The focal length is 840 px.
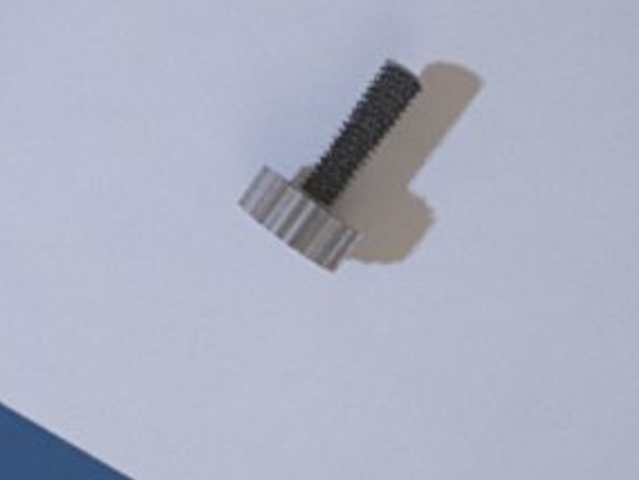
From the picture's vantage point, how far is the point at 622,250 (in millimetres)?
214

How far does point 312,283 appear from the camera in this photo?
21.5 cm

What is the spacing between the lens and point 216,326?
0.216m

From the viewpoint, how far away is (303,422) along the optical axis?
218 mm

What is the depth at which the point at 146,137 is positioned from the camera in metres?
0.213

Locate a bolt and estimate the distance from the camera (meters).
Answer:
(337, 164), 0.195 meters

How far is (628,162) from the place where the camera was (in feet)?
0.696

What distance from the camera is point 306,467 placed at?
219 millimetres
